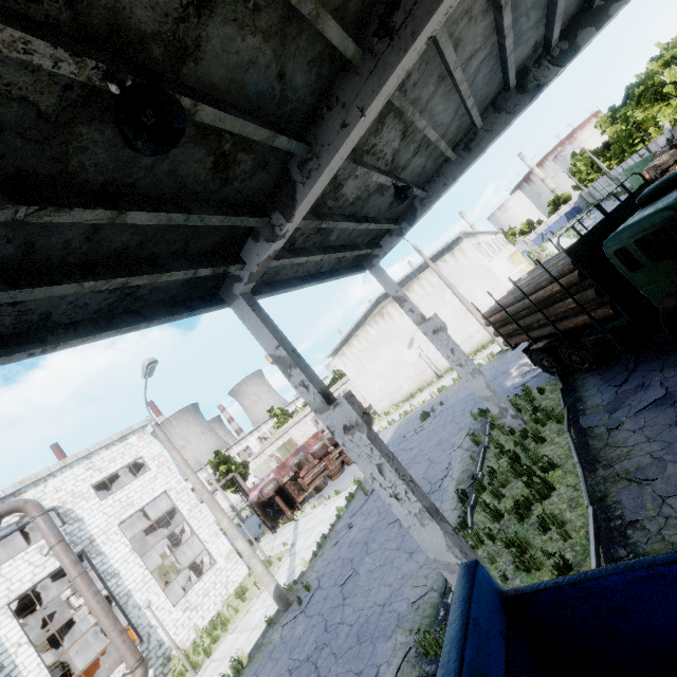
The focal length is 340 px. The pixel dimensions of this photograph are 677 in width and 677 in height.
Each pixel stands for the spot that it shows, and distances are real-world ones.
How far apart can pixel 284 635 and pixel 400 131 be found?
14.9 meters

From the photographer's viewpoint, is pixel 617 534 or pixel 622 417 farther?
pixel 622 417

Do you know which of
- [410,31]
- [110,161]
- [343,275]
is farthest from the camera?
[343,275]

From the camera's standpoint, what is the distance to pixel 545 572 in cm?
625

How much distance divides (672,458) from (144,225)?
31.9 ft

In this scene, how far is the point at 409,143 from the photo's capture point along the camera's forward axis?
7.90 metres

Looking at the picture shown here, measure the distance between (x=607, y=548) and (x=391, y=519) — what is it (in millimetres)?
7867

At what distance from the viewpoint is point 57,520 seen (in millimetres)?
26578

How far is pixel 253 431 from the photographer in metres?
75.2

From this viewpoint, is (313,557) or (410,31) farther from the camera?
(313,557)

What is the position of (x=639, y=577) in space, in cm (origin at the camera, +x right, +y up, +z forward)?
(188, -149, 211)

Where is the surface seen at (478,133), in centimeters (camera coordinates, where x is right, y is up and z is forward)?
(407, 595, 984)

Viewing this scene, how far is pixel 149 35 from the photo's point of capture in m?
2.82

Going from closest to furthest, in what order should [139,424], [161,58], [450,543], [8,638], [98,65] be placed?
[98,65], [161,58], [450,543], [8,638], [139,424]

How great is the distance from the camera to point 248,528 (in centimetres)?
3400

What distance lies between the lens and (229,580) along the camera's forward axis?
19453 millimetres

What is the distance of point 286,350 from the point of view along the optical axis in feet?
20.7

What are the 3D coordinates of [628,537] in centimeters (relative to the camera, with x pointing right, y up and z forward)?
(489, -335, 570)

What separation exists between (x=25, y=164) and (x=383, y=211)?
854 centimetres

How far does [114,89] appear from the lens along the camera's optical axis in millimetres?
2668

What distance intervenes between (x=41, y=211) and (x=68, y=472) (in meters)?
20.5

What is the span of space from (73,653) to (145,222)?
3787 centimetres

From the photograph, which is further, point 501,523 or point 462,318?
point 462,318
